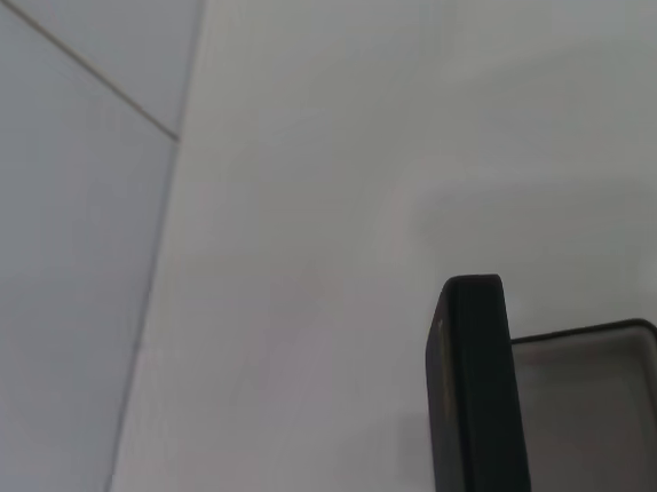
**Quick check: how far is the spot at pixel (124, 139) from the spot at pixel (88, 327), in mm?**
122 mm

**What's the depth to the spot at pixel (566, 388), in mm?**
286 mm

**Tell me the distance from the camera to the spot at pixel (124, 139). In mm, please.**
427 mm

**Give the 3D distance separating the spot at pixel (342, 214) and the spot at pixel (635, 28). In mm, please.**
174 mm

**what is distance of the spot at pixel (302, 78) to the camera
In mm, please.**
454 mm

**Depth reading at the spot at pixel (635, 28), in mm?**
347 mm

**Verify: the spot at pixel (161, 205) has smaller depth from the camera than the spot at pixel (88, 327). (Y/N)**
N

